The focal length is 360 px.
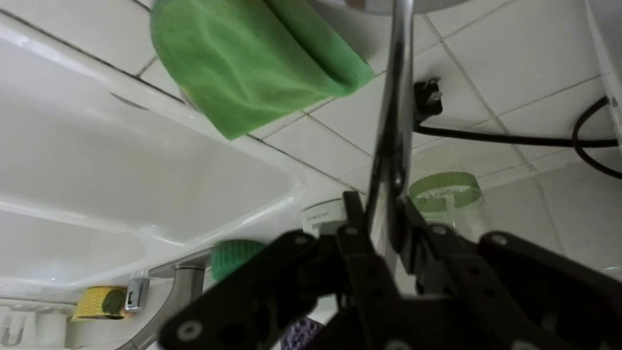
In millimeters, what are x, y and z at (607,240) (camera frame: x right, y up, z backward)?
(282, -62, -340)

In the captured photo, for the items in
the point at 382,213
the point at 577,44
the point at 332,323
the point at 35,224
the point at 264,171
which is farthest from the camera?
the point at 35,224

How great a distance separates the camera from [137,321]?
33.90 inches

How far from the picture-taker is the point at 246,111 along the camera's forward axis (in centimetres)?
26.5

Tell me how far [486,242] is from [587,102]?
24.6 cm

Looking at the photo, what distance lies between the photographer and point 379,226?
154 mm

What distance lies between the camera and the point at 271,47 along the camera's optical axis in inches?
7.30

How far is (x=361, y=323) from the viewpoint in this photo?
0.08 meters

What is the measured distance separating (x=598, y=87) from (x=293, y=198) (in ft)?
1.02

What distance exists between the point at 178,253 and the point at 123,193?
0.449ft

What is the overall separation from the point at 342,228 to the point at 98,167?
0.58m

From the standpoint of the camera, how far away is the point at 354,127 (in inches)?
12.18

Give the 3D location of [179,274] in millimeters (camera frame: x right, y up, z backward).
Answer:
(-249, -185, -666)

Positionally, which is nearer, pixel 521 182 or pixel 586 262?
pixel 586 262

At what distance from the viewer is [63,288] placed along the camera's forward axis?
849 millimetres

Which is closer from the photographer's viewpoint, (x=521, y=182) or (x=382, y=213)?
(x=382, y=213)

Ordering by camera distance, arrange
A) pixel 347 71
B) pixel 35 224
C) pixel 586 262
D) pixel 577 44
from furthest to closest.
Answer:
pixel 35 224
pixel 586 262
pixel 577 44
pixel 347 71

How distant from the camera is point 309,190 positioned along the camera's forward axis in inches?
16.69

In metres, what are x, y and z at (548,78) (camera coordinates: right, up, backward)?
(0.172, 0.071, -0.259)

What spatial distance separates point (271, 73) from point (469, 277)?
0.496 feet

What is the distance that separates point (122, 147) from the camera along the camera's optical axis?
24.39 inches

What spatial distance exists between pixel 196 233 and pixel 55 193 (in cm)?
21.1

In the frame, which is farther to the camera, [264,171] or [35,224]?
[35,224]
